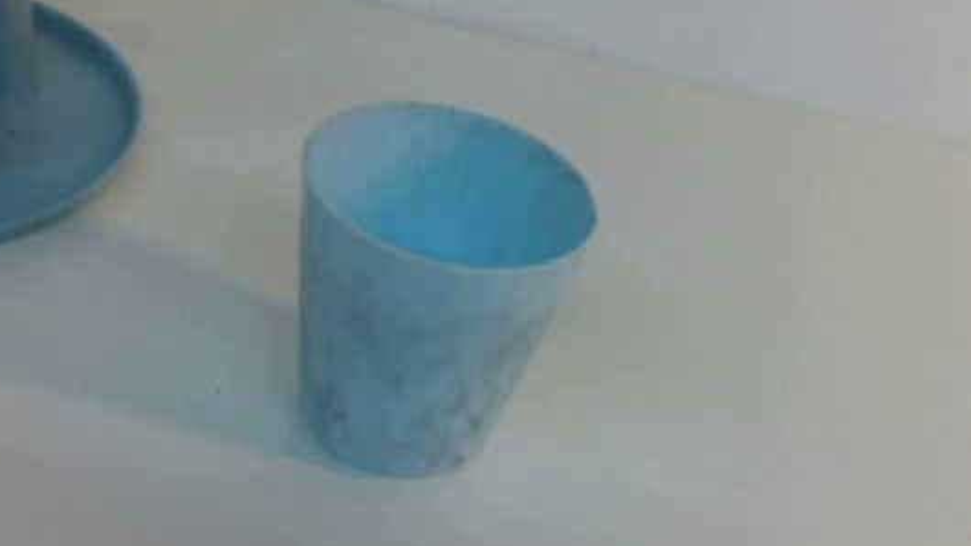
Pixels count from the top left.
1. The blue cup — how long is it? Tell me briefly.
Estimated 10.3 centimeters.
2. Width of the blue cup greater than 5 centimeters? Return a boolean.
True
3. What distance separates the blue cup from the camera? Tell me briefly.
About 25.9 centimeters from the camera.
